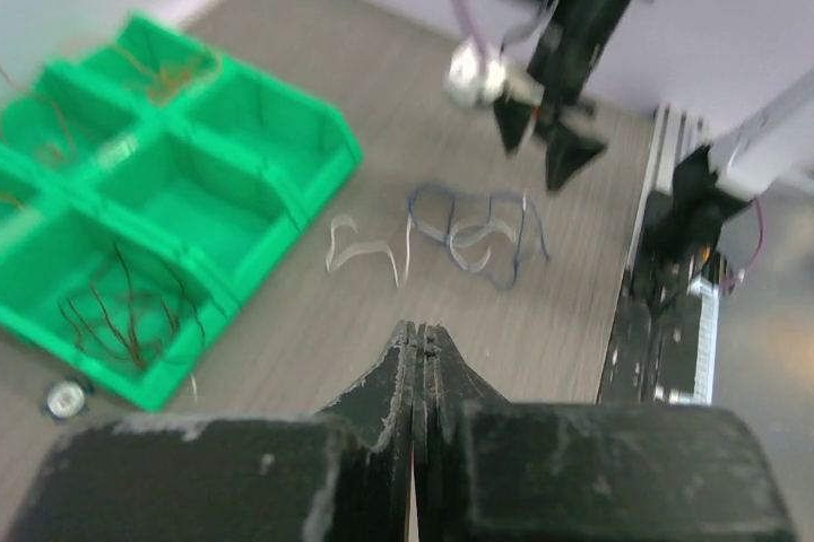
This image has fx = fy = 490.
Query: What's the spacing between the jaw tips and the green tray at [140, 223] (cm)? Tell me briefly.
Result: Around 40.3 cm, I'd say.
